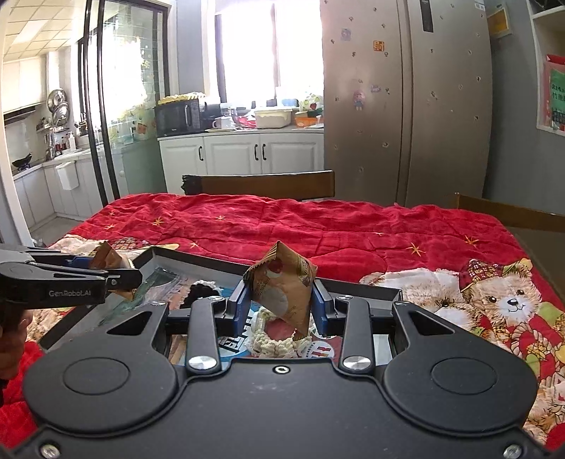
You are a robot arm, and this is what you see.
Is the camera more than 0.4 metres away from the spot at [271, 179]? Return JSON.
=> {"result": true}
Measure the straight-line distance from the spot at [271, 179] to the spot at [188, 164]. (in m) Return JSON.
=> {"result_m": 1.4}
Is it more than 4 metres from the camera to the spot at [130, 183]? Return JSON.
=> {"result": false}
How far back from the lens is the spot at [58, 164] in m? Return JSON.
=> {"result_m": 2.2}
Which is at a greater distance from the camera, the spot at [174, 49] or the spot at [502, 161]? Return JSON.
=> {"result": "spot at [174, 49]"}
